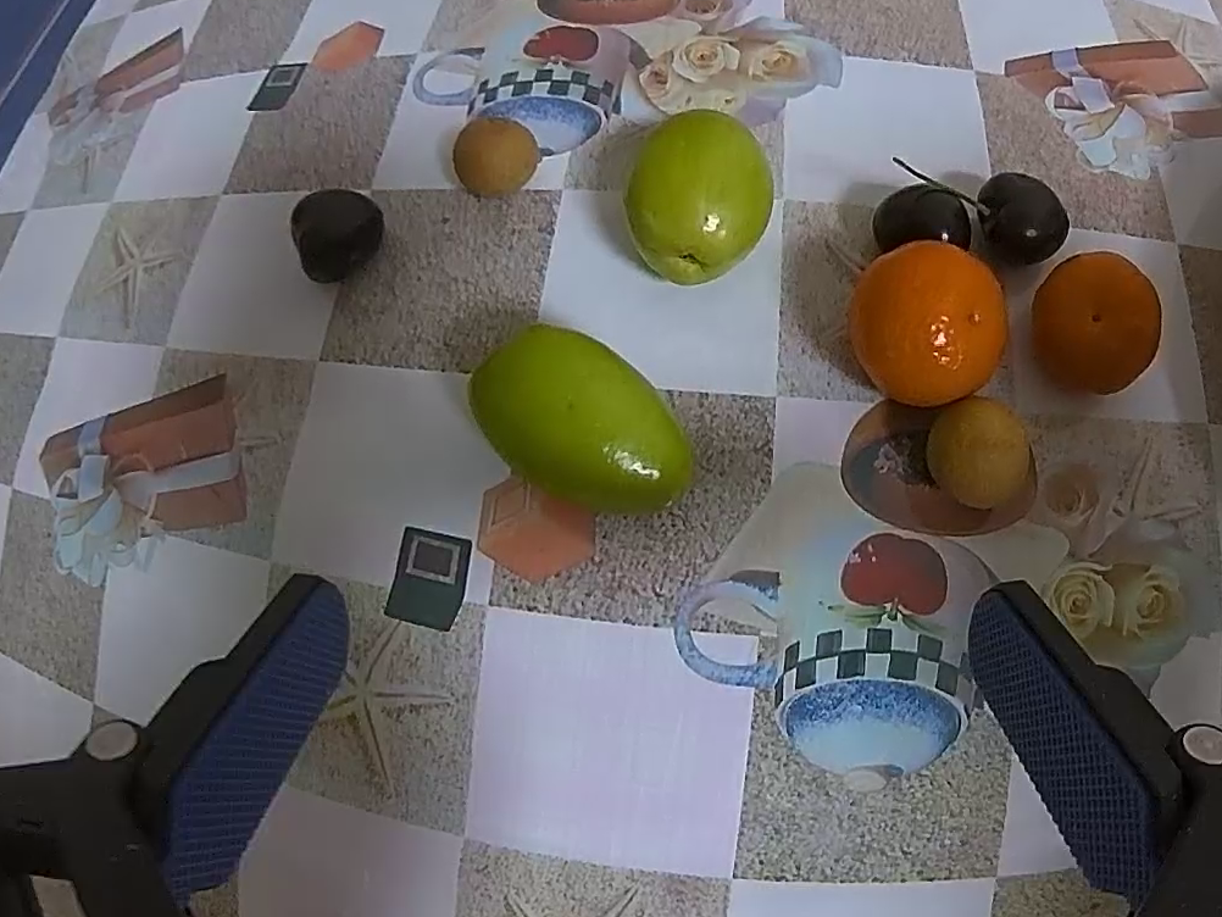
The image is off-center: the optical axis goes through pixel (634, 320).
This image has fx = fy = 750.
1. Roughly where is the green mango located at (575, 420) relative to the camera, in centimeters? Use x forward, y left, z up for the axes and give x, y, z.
[16.1, 1.7, -1.3]
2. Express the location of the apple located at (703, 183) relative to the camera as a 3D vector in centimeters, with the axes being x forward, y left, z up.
[18.2, -1.3, 4.4]
